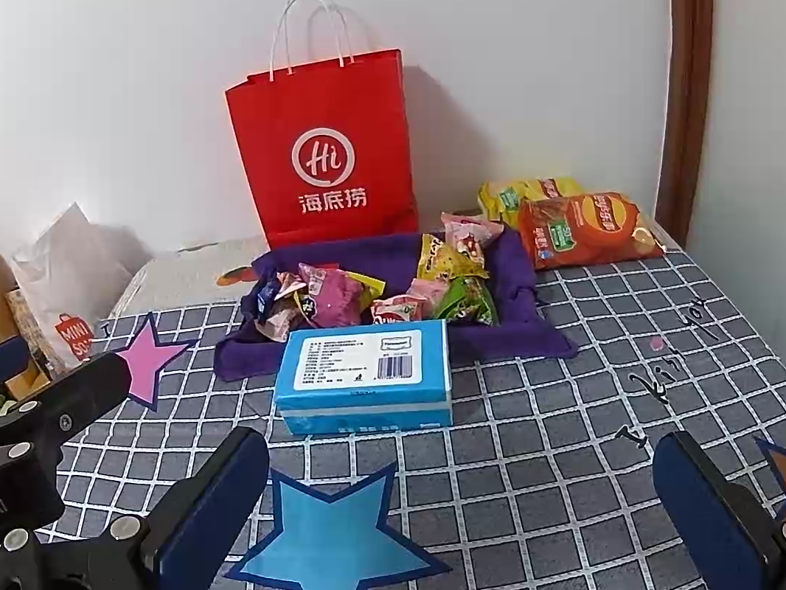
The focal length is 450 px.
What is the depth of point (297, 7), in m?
0.521
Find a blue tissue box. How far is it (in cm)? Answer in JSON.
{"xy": [352, 377], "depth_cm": 38.0}
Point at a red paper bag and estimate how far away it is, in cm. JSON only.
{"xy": [319, 131], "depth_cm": 52.9}
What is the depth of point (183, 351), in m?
0.493
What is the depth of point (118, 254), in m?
0.683
